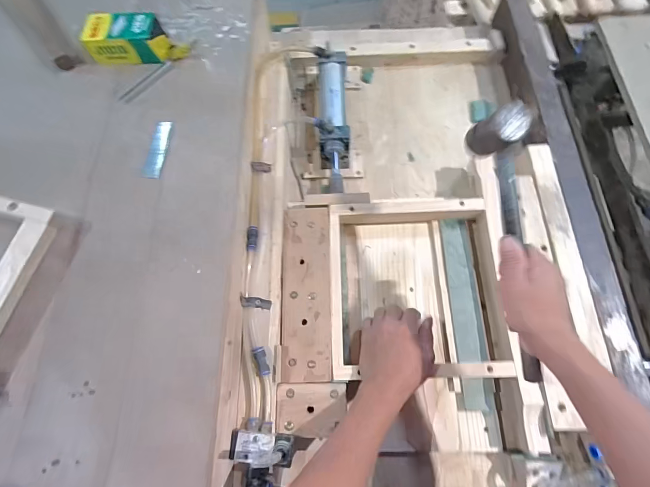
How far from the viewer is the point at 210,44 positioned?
0.61 meters

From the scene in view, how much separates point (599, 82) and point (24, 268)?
3.429 feet

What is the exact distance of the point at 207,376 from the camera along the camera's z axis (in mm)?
428

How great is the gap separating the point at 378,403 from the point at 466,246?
1.080ft

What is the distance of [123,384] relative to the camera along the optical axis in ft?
1.39

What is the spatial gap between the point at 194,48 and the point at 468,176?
569 mm

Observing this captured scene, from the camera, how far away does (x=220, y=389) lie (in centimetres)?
43.1

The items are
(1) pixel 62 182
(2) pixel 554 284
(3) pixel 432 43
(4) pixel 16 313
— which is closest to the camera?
(2) pixel 554 284

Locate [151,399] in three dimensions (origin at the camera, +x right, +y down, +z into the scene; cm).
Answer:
(-21.5, 19.3, 42.0)

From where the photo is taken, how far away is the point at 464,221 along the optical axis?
0.62 m

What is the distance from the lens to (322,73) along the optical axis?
699 mm

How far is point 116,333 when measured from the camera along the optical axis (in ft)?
1.43

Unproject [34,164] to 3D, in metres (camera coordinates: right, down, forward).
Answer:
(-0.428, -0.116, 0.500)

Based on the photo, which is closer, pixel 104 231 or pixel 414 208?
pixel 104 231

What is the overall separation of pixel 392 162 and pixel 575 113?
41.3 centimetres

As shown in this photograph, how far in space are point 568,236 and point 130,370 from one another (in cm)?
67.5

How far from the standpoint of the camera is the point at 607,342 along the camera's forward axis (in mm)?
498

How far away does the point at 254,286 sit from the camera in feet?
1.76

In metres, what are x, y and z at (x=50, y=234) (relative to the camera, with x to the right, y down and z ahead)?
(-0.383, -0.012, 0.473)

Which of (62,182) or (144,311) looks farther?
(62,182)

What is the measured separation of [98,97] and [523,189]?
2.416ft

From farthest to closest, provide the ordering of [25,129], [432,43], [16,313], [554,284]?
1. [432,43]
2. [25,129]
3. [16,313]
4. [554,284]

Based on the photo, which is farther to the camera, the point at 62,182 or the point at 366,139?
the point at 366,139
